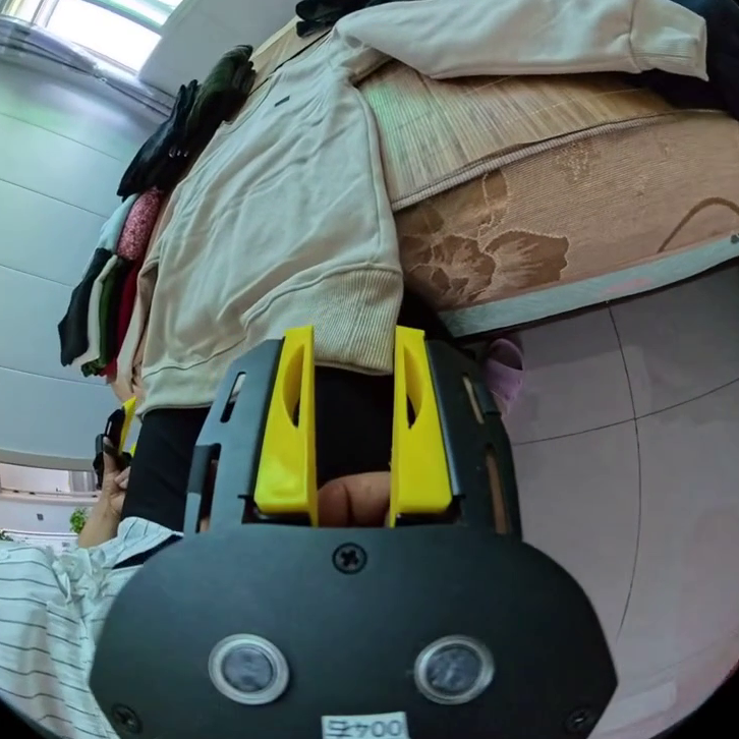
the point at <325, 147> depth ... 30.5cm
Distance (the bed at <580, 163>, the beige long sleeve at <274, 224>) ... 35.4cm
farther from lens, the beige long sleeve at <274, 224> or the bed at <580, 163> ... The beige long sleeve
